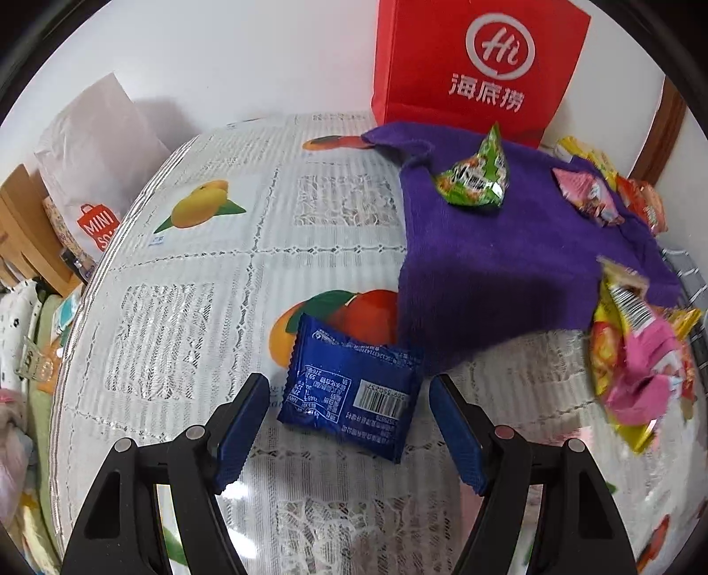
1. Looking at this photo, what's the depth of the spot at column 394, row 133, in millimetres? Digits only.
208
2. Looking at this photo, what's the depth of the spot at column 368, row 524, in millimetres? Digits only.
91
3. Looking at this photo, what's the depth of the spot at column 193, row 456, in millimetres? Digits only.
61
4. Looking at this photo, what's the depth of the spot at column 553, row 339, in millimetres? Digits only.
137
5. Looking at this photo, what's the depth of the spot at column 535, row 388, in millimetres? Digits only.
123
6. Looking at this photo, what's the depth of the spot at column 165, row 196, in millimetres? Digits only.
215
